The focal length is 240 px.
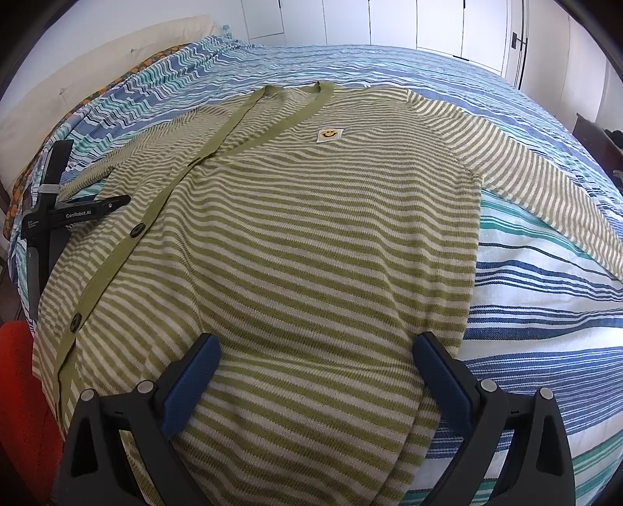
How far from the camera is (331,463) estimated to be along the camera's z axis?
7.0cm

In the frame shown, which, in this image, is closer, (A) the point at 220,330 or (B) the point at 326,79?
(A) the point at 220,330

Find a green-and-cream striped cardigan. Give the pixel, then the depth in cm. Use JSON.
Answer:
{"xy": [295, 233], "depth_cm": 12.8}

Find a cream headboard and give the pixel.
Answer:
(58,101)

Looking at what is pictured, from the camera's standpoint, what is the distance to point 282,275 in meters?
0.114

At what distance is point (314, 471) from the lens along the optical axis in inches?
2.67

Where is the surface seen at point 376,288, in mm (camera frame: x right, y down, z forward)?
(28, 10, 107)

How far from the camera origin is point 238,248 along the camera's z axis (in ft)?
0.407

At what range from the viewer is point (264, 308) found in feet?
0.356

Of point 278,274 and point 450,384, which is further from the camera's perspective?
point 278,274

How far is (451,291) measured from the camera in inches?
4.09

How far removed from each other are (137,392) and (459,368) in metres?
0.115

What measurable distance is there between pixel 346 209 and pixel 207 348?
0.102m

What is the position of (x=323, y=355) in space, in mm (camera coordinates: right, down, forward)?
(4, 37, 98)

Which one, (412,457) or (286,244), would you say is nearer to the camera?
(412,457)

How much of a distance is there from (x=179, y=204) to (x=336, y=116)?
0.655 ft

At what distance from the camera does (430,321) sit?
101mm

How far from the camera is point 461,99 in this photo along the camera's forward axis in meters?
0.278

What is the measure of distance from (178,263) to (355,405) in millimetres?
114
